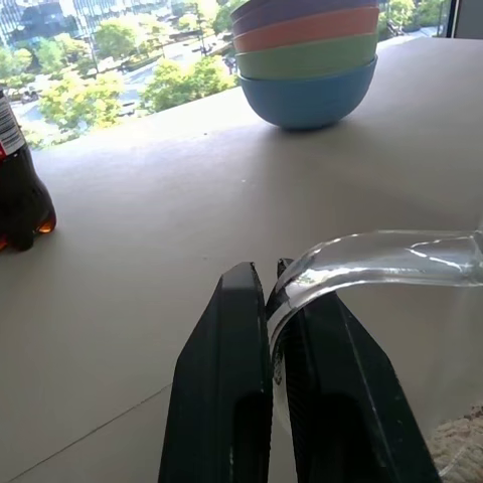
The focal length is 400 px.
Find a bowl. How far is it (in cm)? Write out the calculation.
Location: (300, 105)
Edges: (250, 106), (368, 90)
Size in pixels = √((368 − 250)² + (106 − 90)²) = 119 px
Physical size ≈ 11.4 cm
Depth = focal length × physical size / size in pixels = 400 × 11.4 / 119 = 38.3 cm
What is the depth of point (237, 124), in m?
0.438
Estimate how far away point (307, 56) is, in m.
0.332
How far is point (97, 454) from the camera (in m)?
0.139
